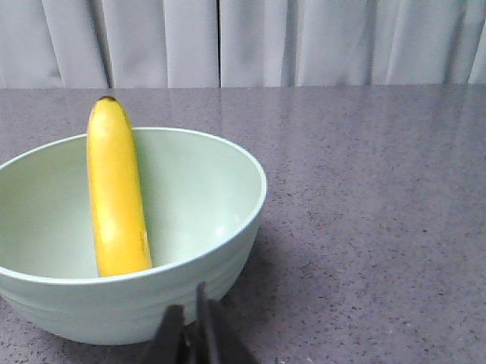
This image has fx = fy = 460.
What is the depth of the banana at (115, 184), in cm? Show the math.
Physical size ≈ 3.7 cm
Edges: (90, 188), (139, 181)
Apparent size = √((139 - 90)² + (188 - 181)²) = 49 px
Distance from the camera = focal length · physical size / apparent size = 460 · 3.7 / 49 = 34.7 cm
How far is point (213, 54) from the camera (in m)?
0.762
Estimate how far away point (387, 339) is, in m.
0.303
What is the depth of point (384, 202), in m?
0.445
